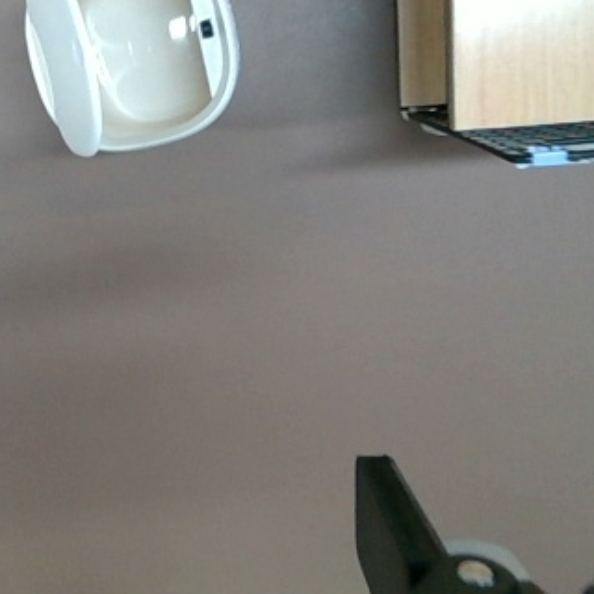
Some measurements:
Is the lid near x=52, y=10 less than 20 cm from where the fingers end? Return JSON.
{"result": false}

